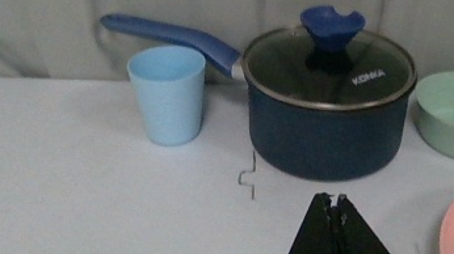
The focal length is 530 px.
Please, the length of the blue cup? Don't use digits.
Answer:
ten centimetres
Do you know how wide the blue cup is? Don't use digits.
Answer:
six centimetres
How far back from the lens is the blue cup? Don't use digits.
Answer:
fifty-one centimetres
